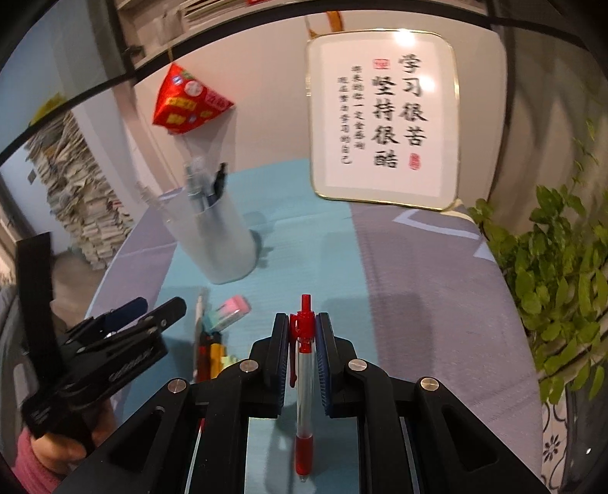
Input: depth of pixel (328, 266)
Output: about 0.240 m
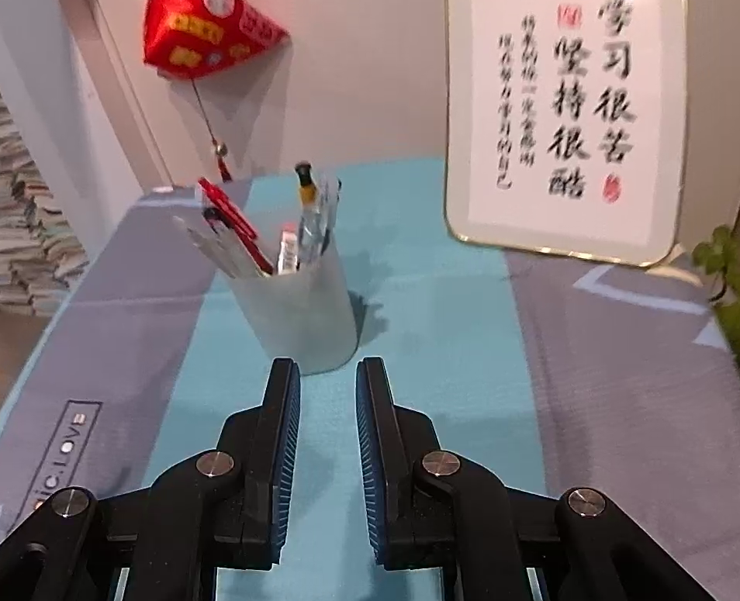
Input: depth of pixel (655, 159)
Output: about 0.299 m
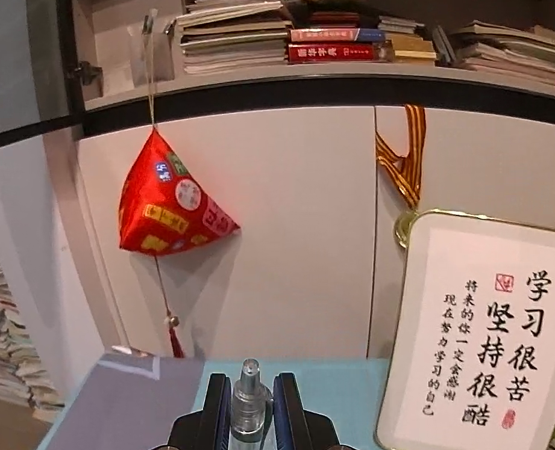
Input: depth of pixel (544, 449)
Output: about 0.248 m
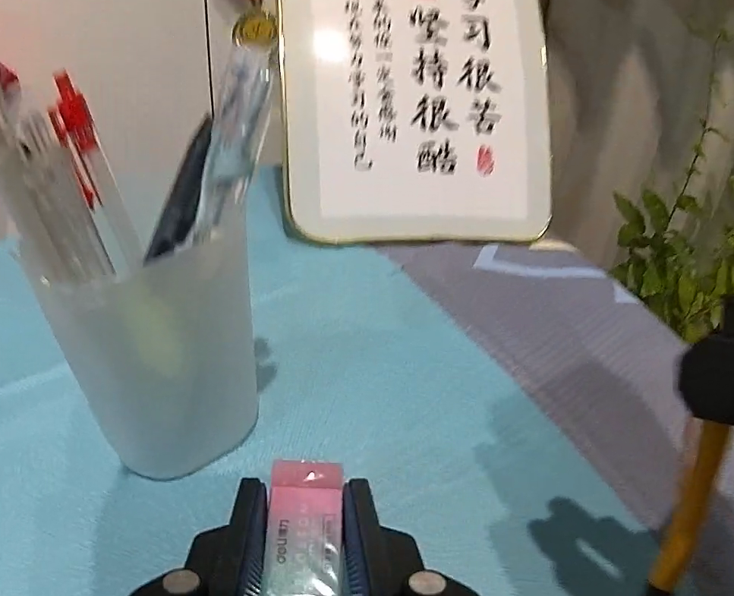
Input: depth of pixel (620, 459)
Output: about 0.186 m
